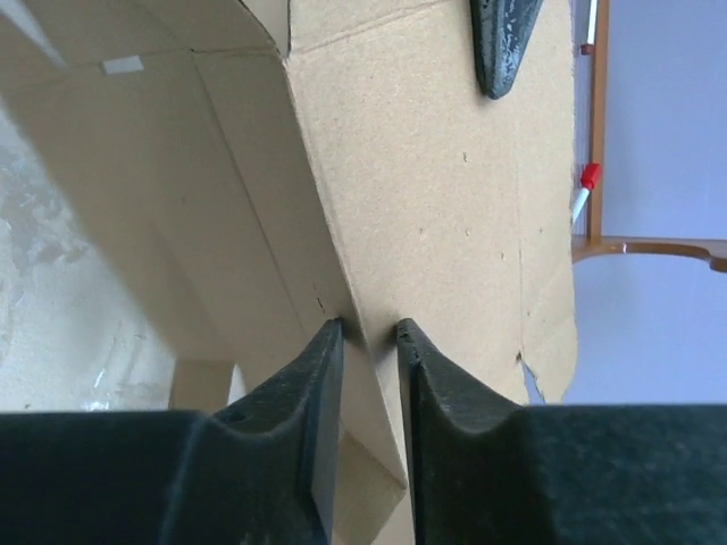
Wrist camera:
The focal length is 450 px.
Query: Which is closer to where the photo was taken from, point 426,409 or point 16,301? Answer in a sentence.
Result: That's point 426,409.
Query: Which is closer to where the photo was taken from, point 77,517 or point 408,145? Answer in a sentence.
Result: That's point 77,517.
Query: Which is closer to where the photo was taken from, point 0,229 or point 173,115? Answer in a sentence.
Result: That's point 173,115.
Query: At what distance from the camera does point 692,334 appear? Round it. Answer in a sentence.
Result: It's roughly 48 centimeters from the lens.
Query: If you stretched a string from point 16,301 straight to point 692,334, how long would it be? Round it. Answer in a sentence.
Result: I'd say 60 centimeters.
